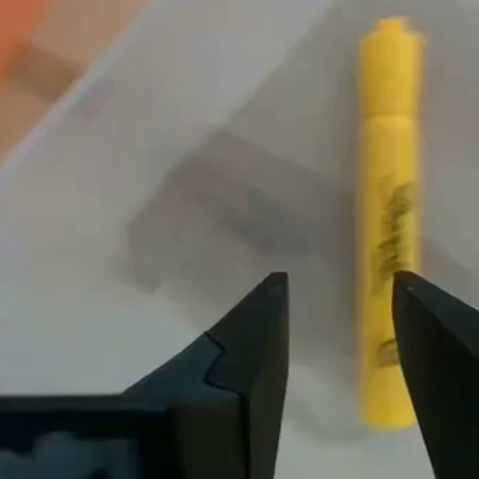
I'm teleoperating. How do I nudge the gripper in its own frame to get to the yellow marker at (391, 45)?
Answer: right: 1.5 cm, up: 5.5 cm and forward: 5.2 cm
